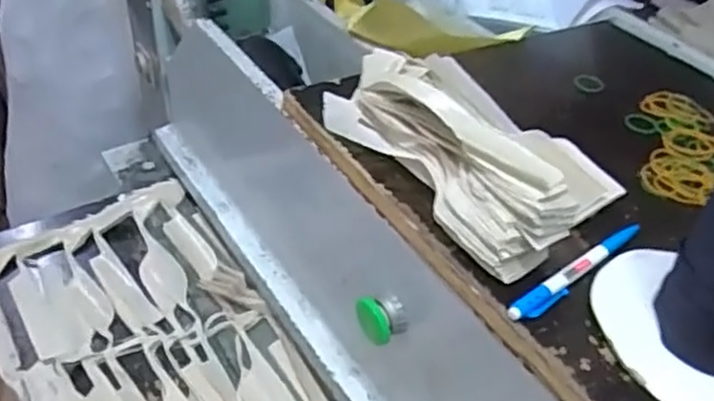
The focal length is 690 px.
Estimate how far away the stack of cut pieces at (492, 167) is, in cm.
49.9
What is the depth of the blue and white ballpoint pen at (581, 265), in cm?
44.0
